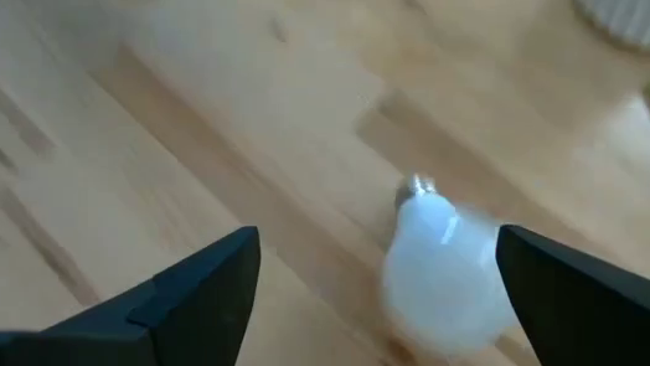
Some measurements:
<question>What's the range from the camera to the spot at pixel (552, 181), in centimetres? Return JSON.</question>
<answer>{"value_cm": 24.7}</answer>
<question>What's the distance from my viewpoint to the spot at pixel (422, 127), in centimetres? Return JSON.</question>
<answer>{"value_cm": 26.0}</answer>
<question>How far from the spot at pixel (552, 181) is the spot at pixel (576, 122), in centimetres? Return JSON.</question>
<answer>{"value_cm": 5.1}</answer>
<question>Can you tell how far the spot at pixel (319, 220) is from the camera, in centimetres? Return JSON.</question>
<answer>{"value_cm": 23.7}</answer>
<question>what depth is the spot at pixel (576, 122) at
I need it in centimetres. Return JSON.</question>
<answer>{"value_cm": 26.3}</answer>
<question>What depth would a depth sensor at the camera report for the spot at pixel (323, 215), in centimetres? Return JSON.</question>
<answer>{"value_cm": 23.8}</answer>
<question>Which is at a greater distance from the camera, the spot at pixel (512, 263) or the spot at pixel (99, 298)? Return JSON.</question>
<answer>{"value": "spot at pixel (99, 298)"}</answer>
